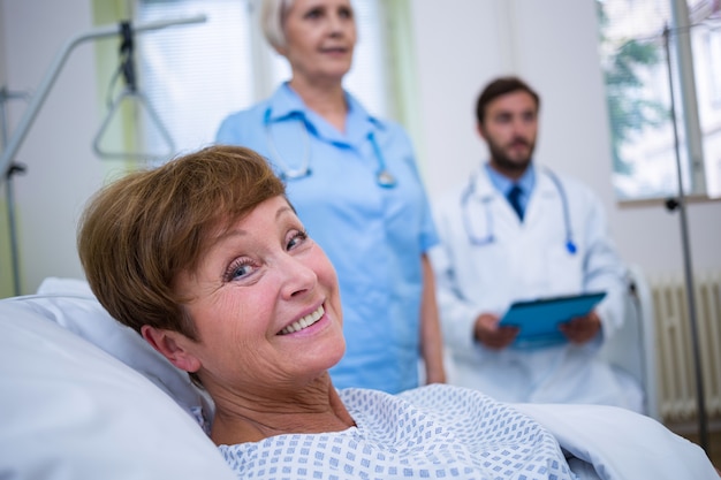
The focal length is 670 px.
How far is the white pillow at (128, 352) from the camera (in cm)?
94.4
